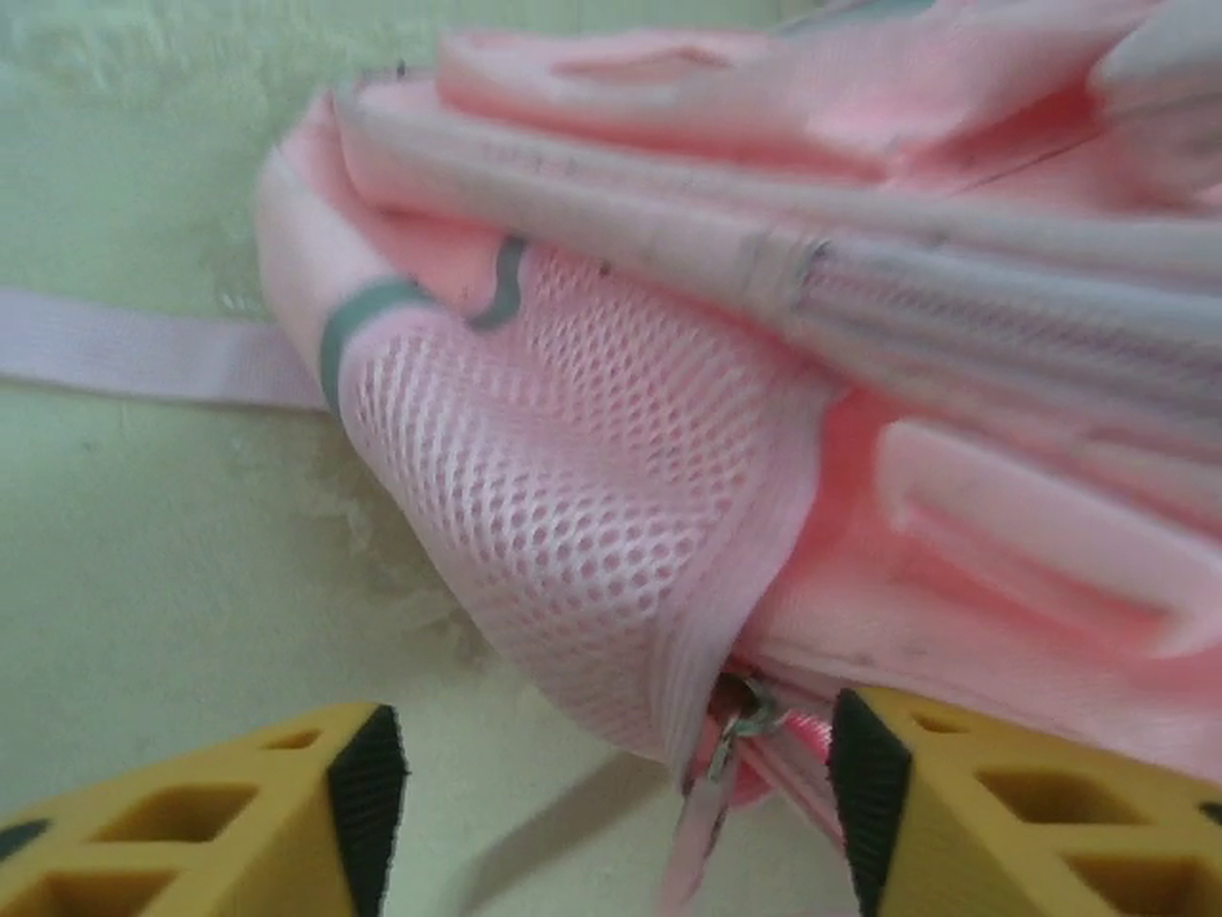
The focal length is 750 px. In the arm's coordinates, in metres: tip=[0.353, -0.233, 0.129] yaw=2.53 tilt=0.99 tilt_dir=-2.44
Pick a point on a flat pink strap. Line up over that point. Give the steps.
Flat pink strap: at (136, 346)
Where the gripper would land: (443, 785)
Offset right in the picture ≈ -0.097 m
Offset up in the picture ≈ 0.107 m
Picture right, in the arm's axes = (cos(yaw), sin(yaw)) = (cos(2.53), sin(2.53)) = (-0.819, 0.574)
Picture up, in the arm's axes = (-sin(yaw), cos(yaw)) = (-0.574, -0.819)
Move = offset right × picture right + offset up × picture up = -0.097 × (-0.819, 0.574) + 0.107 × (-0.574, -0.819) = (0.018, -0.143) m
Target = tip + move = (0.353, -0.233) + (0.018, -0.143) = (0.371, -0.376) m
Distance to move = √(0.018² + (-0.143)²) = 0.144 m
Lined up before moving (within 0.02 m)? 0.144 ≥ 0.02, so no
